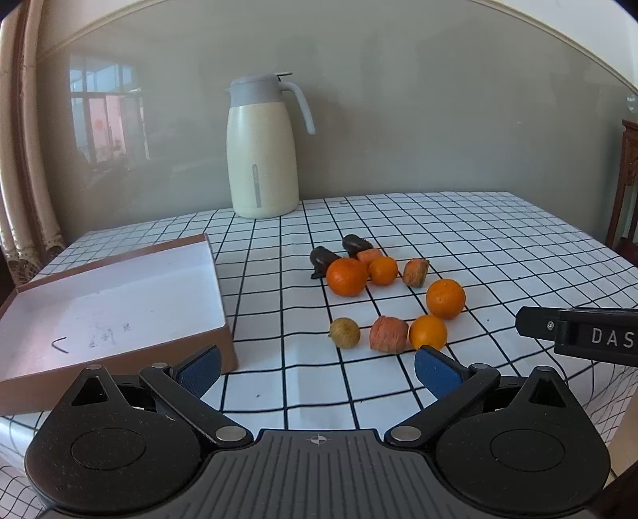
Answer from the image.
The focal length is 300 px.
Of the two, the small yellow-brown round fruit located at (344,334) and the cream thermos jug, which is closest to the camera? the small yellow-brown round fruit
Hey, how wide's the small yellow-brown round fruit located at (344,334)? roughly 2.6 cm
